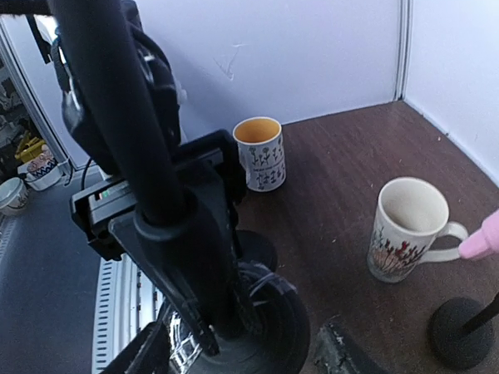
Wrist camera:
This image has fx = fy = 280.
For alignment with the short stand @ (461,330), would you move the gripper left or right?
right
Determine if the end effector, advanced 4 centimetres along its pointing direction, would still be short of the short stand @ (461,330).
Yes
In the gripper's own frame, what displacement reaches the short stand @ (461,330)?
30.1 centimetres to the right, 19.8 centimetres down, 10.0 centimetres forward
